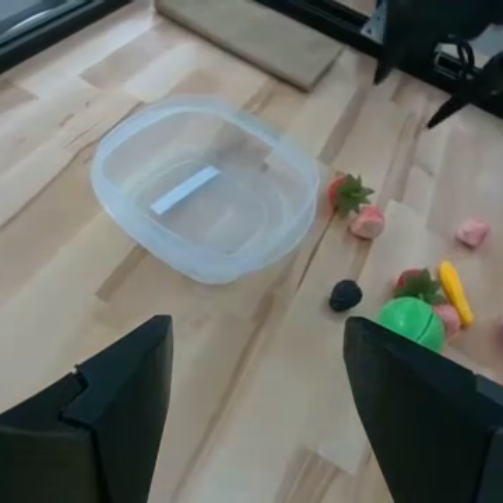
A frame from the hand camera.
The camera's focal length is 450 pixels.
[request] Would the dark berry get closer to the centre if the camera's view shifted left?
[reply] no
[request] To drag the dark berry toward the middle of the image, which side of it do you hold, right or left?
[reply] left
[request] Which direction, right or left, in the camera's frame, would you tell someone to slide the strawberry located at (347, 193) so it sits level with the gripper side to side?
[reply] left
